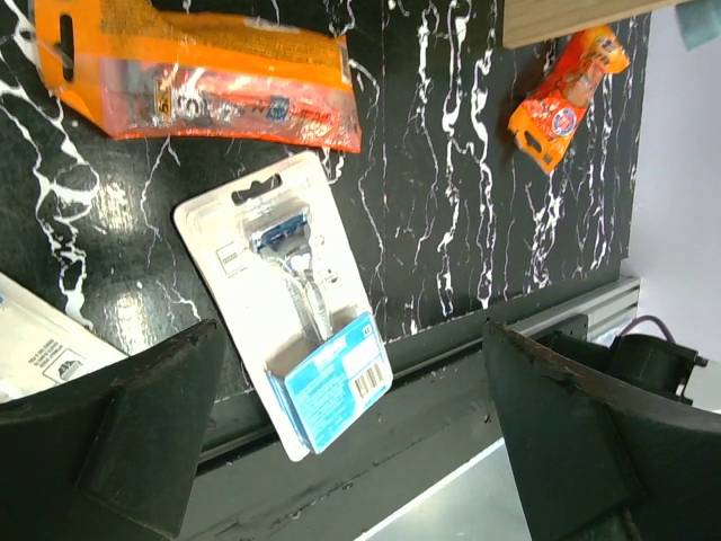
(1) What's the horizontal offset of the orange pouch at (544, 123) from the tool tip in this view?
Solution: 7 inches right
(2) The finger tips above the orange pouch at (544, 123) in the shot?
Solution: no
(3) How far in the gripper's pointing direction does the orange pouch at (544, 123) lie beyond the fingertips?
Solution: 12 inches
